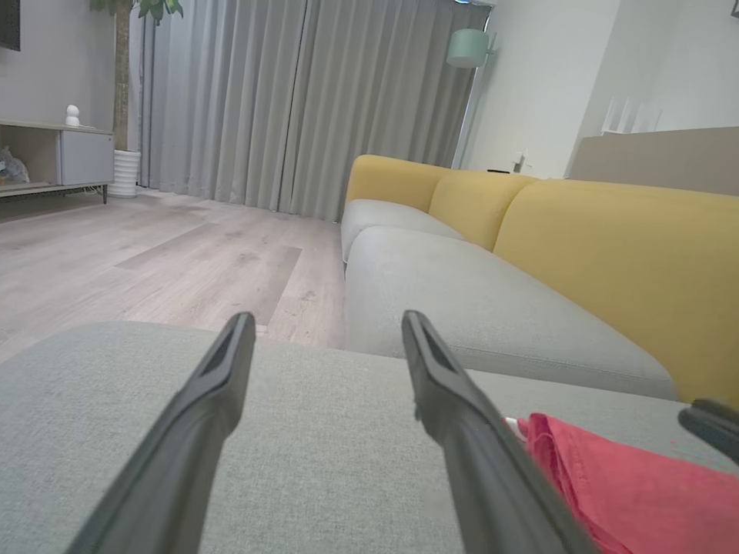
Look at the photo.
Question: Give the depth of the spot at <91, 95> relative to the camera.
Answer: 2.54 metres

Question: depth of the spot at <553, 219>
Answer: 1.33 metres

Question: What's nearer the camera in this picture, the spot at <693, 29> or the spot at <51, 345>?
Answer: The spot at <51, 345>

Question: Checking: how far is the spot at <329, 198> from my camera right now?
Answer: 3.64 metres

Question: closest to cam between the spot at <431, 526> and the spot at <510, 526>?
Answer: The spot at <510, 526>

